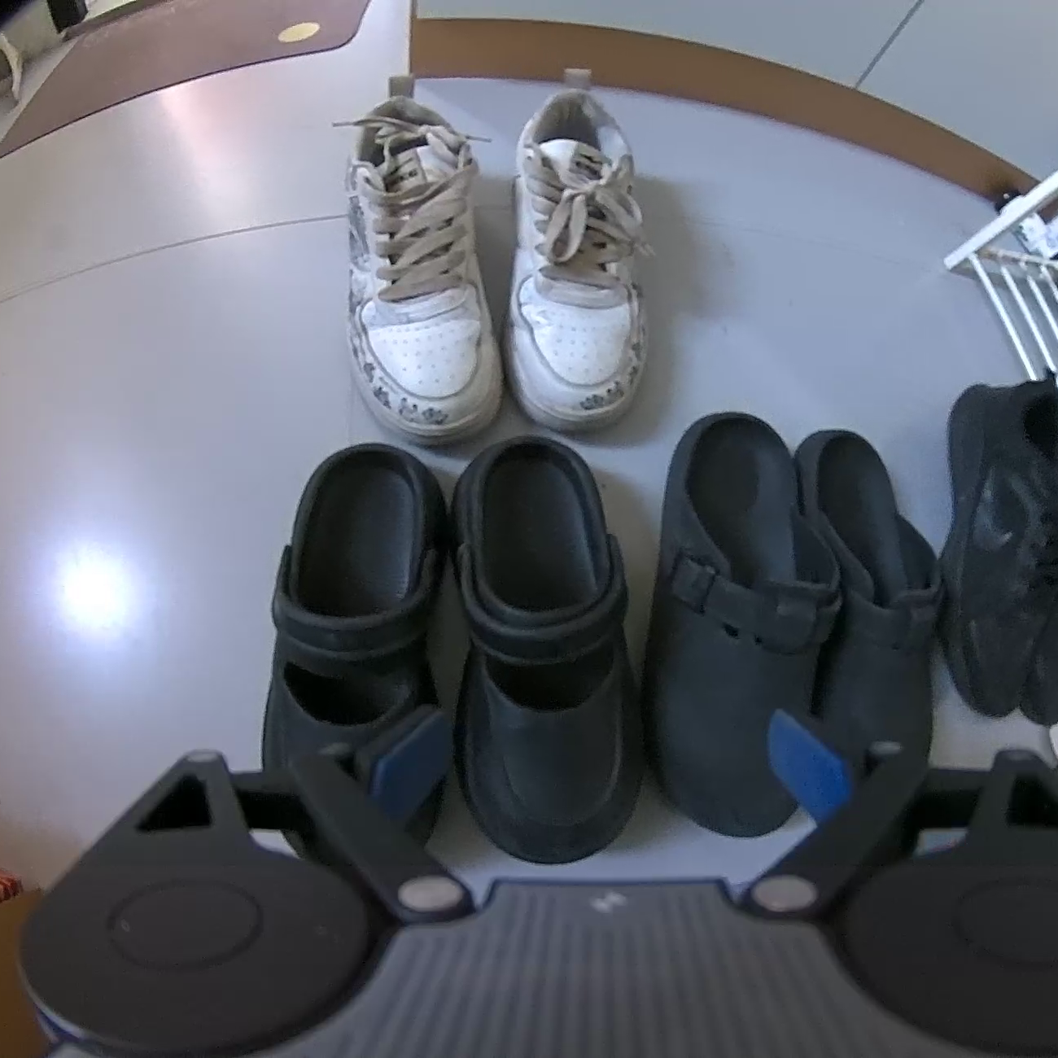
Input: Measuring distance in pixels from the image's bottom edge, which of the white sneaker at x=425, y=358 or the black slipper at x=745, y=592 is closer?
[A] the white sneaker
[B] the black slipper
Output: B
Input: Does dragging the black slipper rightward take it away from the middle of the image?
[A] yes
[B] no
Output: A
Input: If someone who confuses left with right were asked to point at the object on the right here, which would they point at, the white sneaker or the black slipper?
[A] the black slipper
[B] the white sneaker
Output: B
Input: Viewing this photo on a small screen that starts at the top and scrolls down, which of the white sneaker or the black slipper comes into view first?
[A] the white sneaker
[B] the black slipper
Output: A
